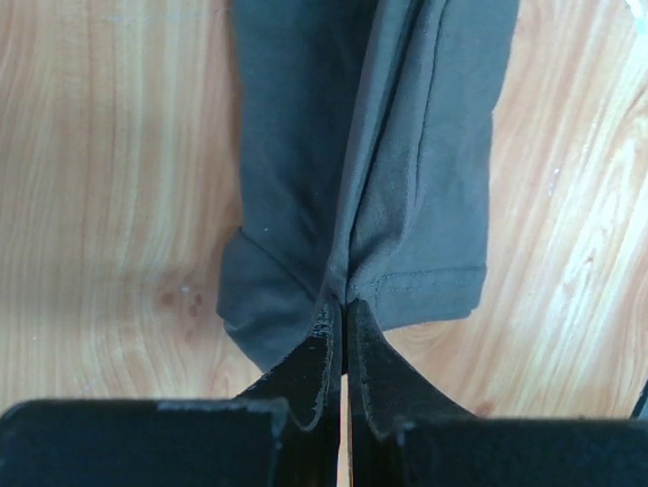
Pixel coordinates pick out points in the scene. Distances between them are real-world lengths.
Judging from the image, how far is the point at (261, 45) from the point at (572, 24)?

Roughly 124 mm

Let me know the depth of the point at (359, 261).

Roughly 156 mm

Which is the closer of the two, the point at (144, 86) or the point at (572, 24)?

The point at (144, 86)

